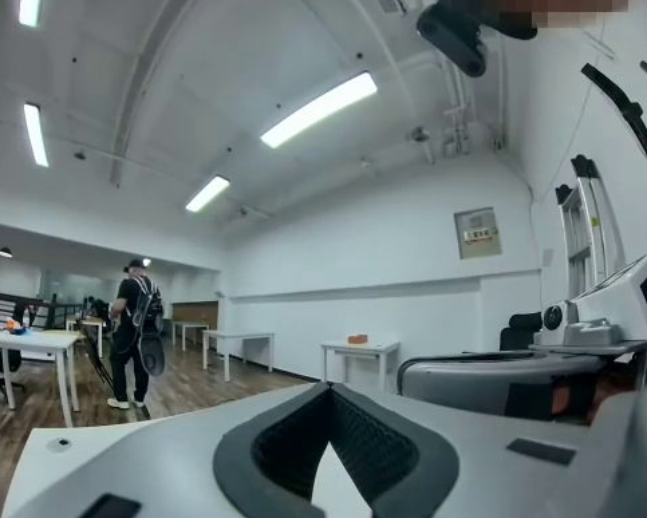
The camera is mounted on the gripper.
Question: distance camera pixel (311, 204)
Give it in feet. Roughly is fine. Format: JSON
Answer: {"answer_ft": 11}

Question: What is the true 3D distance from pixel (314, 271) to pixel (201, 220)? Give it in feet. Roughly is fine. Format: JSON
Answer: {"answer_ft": 10}

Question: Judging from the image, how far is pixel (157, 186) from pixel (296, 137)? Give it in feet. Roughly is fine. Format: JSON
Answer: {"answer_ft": 10}

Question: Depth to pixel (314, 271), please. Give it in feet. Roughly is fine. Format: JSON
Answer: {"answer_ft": 10}

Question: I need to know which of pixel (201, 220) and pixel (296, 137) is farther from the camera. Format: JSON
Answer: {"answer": "pixel (201, 220)"}

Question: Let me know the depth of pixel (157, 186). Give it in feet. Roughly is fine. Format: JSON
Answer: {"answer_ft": 11}

